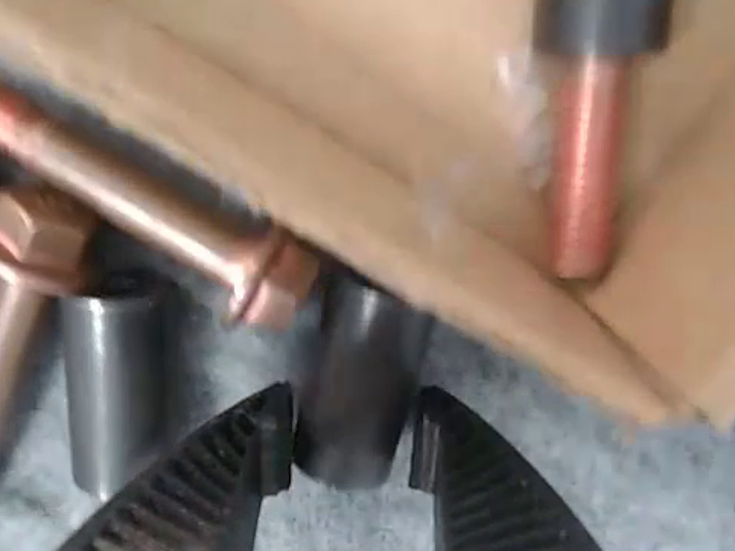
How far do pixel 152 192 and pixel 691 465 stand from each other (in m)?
0.10

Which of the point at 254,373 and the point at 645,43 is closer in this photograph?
the point at 645,43

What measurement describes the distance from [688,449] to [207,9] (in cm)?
10.9

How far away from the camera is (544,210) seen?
4.43 inches

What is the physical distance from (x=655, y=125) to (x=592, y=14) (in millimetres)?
25

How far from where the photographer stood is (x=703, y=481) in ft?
0.41

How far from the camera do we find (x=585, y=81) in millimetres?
98

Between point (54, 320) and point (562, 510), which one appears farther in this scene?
point (54, 320)

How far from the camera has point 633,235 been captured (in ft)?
0.35

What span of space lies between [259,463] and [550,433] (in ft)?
0.17

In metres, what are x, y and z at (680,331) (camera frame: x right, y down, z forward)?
(0.040, 0.007, 0.087)

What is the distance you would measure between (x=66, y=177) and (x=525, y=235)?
0.07 metres

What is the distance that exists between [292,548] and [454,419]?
0.04m

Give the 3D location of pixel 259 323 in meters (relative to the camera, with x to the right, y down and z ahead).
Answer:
(-0.017, 0.007, 0.105)

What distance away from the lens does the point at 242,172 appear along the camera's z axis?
74mm

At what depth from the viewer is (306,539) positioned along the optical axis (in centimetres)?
12.6

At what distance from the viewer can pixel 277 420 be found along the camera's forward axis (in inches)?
4.24

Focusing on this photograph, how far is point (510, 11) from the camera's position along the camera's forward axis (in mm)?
106

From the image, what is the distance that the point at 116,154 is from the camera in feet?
0.35

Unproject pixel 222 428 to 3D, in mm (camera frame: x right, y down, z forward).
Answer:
(-23, 24, 107)
